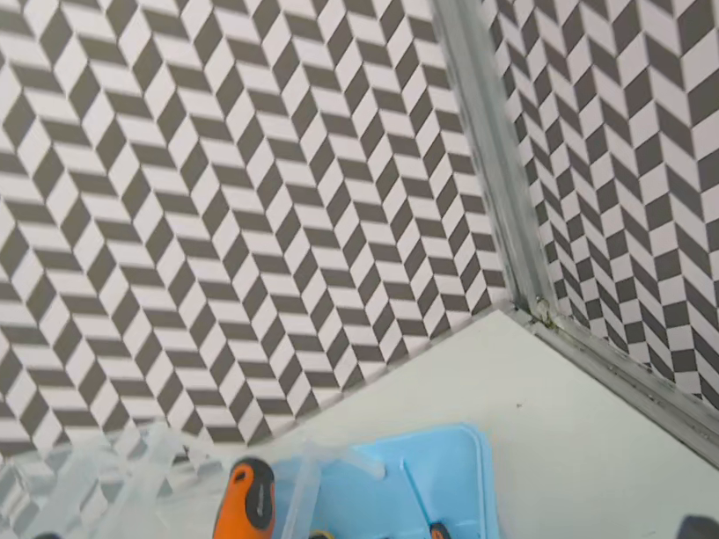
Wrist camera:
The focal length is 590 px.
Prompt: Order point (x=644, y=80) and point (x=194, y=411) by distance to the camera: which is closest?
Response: point (x=644, y=80)

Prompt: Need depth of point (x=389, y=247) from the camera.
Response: 56.6 cm

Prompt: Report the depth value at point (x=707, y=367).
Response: 44.2 cm

